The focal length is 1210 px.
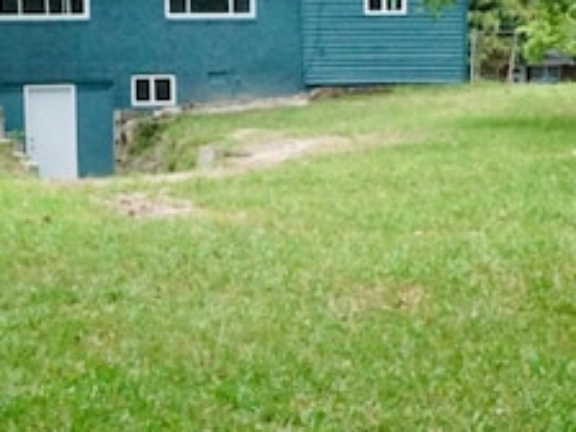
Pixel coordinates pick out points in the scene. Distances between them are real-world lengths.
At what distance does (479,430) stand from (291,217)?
15.6 ft

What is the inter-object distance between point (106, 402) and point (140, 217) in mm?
4719

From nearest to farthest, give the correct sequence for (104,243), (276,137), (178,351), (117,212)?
1. (178,351)
2. (104,243)
3. (117,212)
4. (276,137)

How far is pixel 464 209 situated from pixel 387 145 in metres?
5.21

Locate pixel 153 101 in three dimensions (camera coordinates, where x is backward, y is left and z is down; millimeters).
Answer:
(-23418, 2616, -2216)

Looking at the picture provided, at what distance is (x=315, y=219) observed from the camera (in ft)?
28.7

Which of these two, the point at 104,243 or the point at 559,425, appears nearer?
the point at 559,425

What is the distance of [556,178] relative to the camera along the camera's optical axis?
10.5 m

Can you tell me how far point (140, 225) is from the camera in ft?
28.3

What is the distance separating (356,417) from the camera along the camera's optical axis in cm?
436

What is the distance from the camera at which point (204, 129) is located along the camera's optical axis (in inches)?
735

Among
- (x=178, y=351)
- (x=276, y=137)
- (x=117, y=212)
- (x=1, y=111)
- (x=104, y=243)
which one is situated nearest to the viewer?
(x=178, y=351)

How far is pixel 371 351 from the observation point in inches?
205

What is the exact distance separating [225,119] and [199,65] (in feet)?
13.2

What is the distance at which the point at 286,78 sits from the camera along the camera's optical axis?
79.8 feet

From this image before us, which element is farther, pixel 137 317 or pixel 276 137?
pixel 276 137

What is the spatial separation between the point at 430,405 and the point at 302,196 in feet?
18.0

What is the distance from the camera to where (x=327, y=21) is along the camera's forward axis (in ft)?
80.1

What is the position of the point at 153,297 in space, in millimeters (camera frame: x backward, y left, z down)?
(-6235, 699, 419)

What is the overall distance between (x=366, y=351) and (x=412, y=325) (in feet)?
1.67

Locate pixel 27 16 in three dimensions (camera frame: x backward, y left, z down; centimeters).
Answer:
(-2258, 491, -377)

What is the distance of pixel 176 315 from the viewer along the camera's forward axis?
5.84 m

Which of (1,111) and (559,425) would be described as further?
(1,111)
